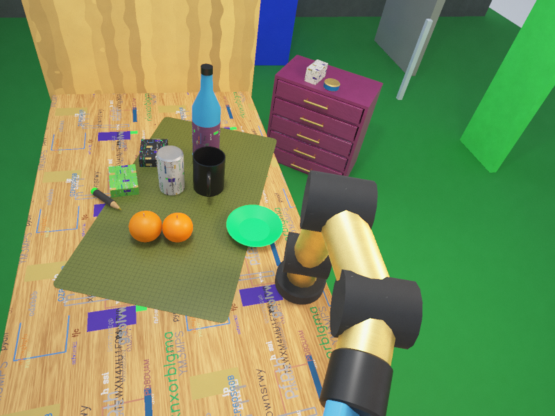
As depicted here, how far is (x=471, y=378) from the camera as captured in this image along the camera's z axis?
67.44 inches

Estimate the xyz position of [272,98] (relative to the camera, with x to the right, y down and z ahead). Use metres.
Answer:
(-0.025, -0.619, 2.279)

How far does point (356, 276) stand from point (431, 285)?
5.573ft

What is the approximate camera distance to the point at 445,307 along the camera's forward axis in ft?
6.41

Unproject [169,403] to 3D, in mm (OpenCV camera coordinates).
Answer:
(-192, 349, 722)

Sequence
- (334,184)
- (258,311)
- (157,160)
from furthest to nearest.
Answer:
(157,160) → (258,311) → (334,184)

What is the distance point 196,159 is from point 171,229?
0.773 feet

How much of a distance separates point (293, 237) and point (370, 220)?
0.982ft

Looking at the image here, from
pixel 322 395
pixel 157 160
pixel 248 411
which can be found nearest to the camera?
pixel 322 395

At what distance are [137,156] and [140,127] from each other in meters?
0.14

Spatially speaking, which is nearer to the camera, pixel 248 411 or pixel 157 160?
pixel 248 411

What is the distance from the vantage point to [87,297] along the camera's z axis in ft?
2.77

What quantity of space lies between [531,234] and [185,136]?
2.16 meters

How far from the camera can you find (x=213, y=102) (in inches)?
40.74

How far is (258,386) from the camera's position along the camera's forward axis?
0.76m

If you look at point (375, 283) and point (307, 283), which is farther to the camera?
point (307, 283)

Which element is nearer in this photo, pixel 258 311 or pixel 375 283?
pixel 375 283

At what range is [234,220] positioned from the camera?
103.1 cm

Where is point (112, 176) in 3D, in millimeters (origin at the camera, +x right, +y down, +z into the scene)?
(-433, -83, 1065)

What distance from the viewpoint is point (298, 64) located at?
2.31 meters

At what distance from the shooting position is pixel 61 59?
4.149 ft

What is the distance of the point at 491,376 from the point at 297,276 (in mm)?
1358

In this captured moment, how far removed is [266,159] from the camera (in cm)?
124.4
